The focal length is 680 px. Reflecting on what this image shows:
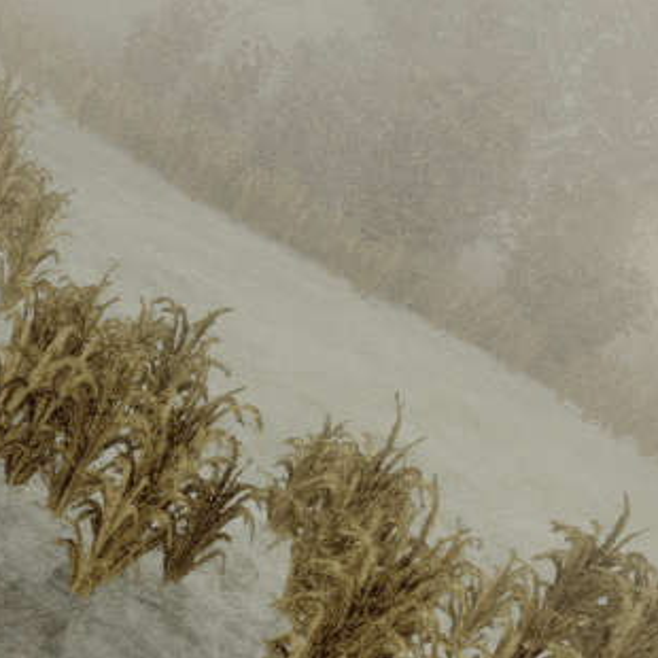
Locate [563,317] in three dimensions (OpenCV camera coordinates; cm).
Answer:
(757, -34, 2413)

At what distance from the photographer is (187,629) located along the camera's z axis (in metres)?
4.81

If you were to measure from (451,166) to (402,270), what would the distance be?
158 inches

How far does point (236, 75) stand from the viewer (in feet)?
82.3

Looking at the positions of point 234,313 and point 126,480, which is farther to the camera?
point 234,313

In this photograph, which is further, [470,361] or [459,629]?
[470,361]

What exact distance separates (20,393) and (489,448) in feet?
34.7

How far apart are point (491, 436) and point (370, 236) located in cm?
944

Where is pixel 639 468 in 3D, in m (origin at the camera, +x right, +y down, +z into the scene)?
(8.11, 3.76, 19.55)

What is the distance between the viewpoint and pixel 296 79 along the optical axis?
26.3 metres

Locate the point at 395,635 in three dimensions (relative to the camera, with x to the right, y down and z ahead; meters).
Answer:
(0.35, 1.70, 3.79)

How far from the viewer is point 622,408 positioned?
68.3 ft

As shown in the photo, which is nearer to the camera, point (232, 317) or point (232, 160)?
point (232, 317)

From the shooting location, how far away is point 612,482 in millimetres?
16533

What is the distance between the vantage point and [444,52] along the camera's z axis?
90.7 feet

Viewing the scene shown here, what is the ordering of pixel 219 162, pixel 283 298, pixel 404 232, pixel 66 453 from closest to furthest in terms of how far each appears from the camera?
1. pixel 66 453
2. pixel 283 298
3. pixel 219 162
4. pixel 404 232

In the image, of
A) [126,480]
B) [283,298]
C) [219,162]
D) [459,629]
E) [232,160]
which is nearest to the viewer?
[126,480]

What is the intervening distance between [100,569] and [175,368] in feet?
7.74

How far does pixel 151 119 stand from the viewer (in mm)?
21964

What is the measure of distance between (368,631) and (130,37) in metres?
29.7

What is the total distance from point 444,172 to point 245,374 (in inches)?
568

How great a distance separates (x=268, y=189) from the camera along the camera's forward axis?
66.1 ft

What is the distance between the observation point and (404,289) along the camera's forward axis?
21.1m
